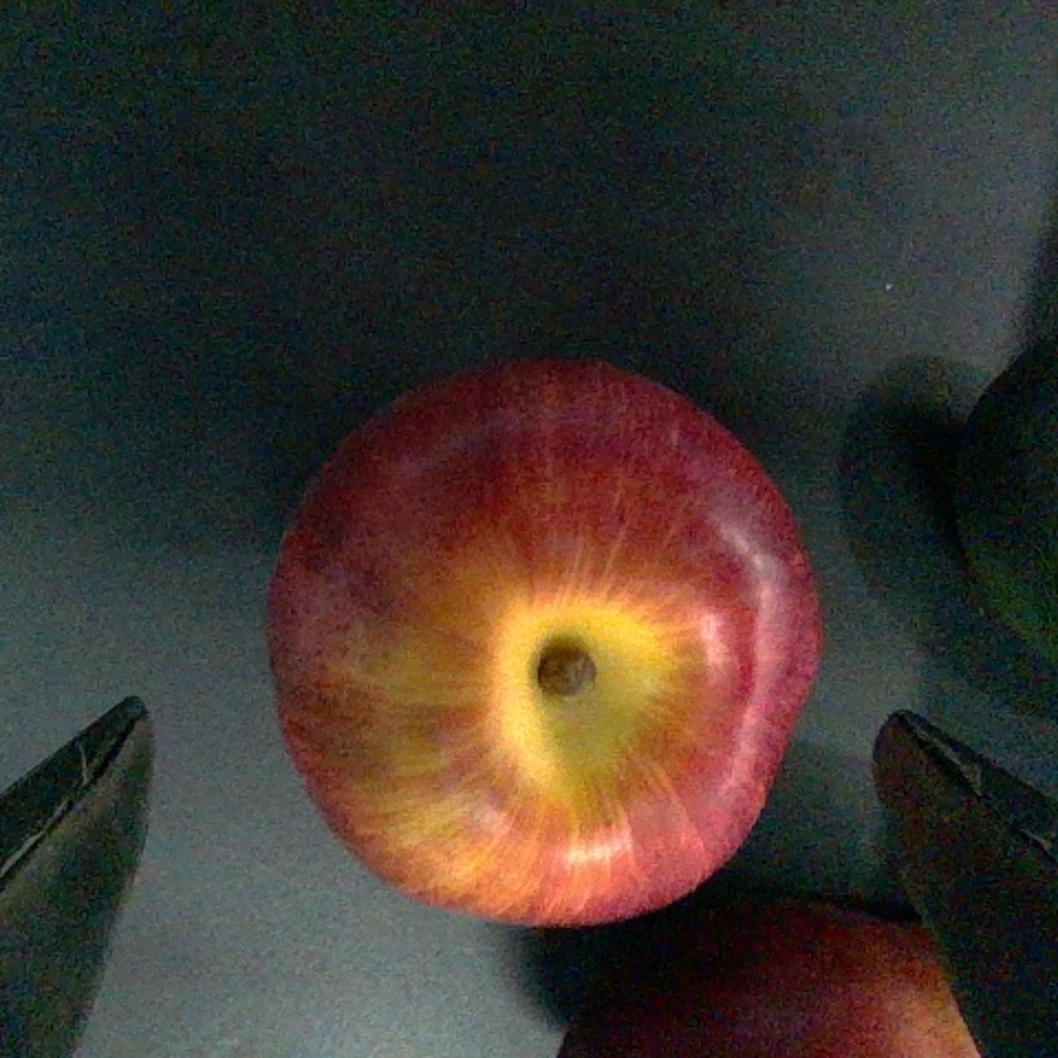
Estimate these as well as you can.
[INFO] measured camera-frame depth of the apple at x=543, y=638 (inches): 3.9
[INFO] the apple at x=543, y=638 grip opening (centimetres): 6.8
